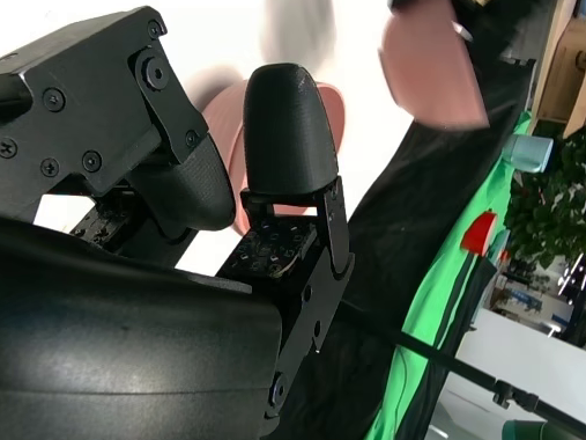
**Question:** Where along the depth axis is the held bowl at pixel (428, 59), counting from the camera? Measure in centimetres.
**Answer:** 33 centimetres

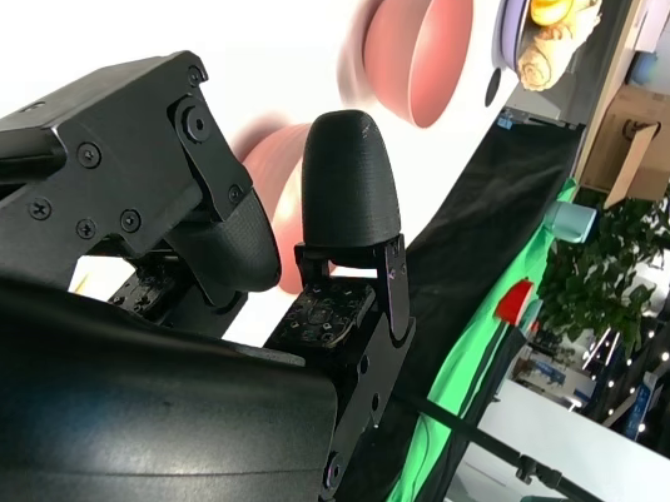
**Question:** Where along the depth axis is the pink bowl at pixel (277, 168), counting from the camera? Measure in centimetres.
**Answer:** 29 centimetres

